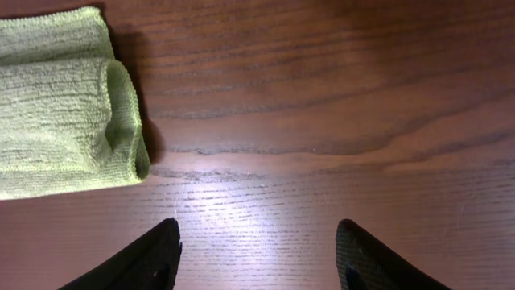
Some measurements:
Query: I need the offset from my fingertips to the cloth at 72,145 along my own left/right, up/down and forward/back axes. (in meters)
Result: left 0.109 metres, then up 0.006 metres, then forward 0.067 metres
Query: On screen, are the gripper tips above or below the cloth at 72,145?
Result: below
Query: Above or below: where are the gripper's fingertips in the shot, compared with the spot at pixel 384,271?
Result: above
